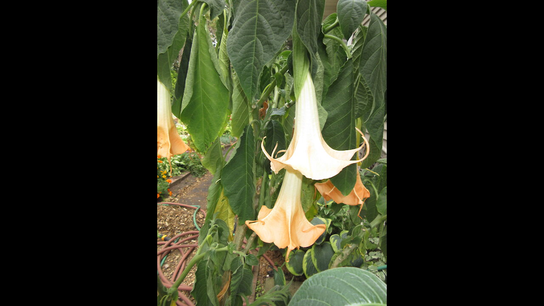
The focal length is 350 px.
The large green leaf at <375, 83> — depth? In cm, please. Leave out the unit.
64.2

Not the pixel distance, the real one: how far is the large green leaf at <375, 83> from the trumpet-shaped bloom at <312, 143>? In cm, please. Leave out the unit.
16.6

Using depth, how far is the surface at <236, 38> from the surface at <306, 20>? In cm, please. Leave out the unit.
12.2

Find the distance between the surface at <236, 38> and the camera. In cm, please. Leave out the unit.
59.5

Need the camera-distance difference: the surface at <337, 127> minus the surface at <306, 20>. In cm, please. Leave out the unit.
9.6

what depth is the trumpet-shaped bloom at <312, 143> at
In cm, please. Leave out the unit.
61.2

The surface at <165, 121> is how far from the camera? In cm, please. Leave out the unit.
68.1

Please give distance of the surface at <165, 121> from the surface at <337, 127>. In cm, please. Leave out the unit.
33.6

